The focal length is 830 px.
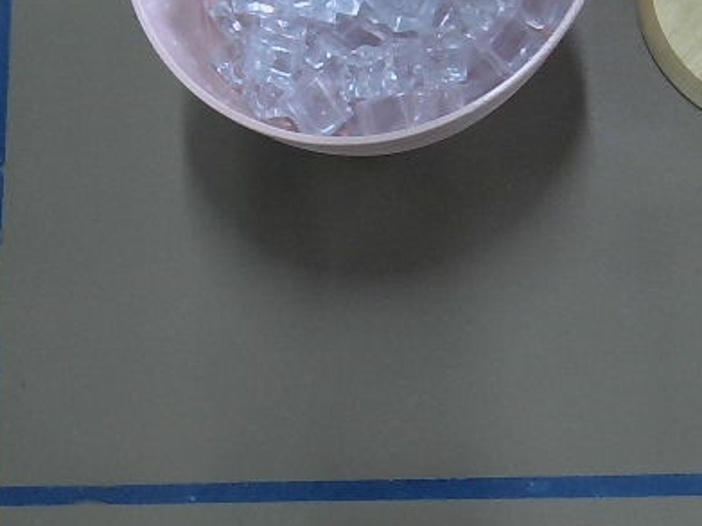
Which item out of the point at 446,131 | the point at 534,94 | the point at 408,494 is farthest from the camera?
the point at 534,94

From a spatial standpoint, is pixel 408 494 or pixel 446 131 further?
pixel 408 494

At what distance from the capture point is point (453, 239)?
40.7 cm

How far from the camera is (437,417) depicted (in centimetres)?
39.2

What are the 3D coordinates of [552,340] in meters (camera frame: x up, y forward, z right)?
(-0.037, 0.391, 0.095)

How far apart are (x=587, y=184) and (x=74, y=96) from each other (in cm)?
27.3

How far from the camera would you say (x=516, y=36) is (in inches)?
14.14

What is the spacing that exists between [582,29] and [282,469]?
0.263 metres

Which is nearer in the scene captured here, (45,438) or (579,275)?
(579,275)

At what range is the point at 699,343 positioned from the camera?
0.380 metres

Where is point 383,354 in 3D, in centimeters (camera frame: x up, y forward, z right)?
(-4.5, 40.2, 1.6)

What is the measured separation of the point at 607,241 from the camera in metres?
0.395

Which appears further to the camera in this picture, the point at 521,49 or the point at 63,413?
the point at 63,413

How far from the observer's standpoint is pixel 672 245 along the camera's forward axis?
1.279ft

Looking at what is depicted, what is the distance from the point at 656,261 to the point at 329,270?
157mm

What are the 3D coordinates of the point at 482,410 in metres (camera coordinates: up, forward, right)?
(-0.070, 0.390, 0.062)

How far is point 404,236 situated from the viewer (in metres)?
0.411

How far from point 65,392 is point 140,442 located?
0.160 feet

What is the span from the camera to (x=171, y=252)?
429 millimetres

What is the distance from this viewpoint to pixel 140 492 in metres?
0.408

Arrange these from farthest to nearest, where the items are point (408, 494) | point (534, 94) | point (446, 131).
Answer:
point (534, 94), point (408, 494), point (446, 131)

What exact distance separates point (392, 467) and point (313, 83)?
18.2cm

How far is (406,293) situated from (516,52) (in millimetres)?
122
